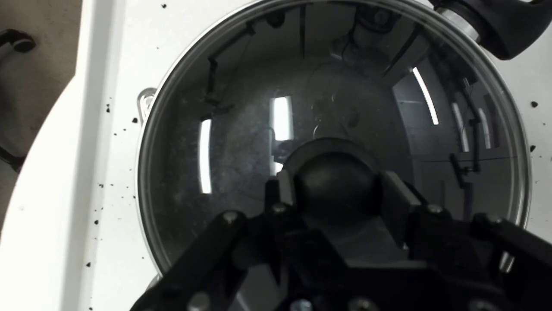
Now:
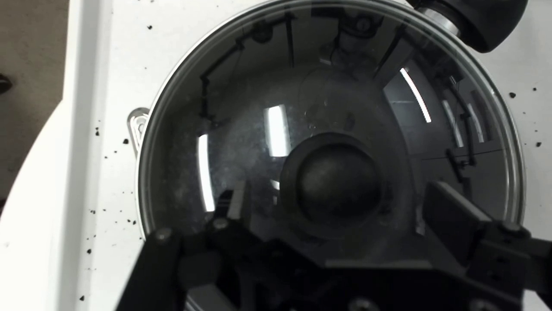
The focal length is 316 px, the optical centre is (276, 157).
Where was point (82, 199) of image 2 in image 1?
[92, 173]
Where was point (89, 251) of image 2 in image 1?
[96, 222]
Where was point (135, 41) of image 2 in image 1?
[149, 19]
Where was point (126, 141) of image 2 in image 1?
[135, 119]
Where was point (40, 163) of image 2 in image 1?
[53, 134]
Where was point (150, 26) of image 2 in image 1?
[164, 5]
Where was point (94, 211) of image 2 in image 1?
[102, 185]
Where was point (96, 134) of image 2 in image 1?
[107, 110]
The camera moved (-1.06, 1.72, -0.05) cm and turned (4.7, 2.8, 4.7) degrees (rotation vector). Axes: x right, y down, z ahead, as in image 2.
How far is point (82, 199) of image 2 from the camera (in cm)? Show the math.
Match in image 1: (92, 173)
Lens distortion: small
Without the rotation = (92, 173) rotated by (-4.7, -2.8, -4.7) degrees = (72, 216)
Shift in y = 216 − 199 = 17 px
Pixels from centre = 216 − 157 = 59 px
Depth = (focal length × move down − pixels from centre × move ahead) / shift = (316 × 1.72 − 59 × (-0.05)) / 17 = (543.52 − (-2.95)) / 17 = 546.47 / 17 = 32.1 cm
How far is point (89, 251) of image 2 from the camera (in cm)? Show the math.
Match in image 1: (96, 222)
Lens distortion: small
Without the rotation = (96, 222) rotated by (-4.7, -2.8, -4.7) degrees = (78, 268)
Shift in y = 268 − 251 = 17 px
Pixels from centre = 268 − 157 = 111 px
Depth = (focal length × move down − pixels from centre × move ahead) / shift = (316 × 1.72 − 111 × (-0.05)) / 17 = (543.52 − (-5.55)) / 17 = 549.07 / 17 = 32.3 cm
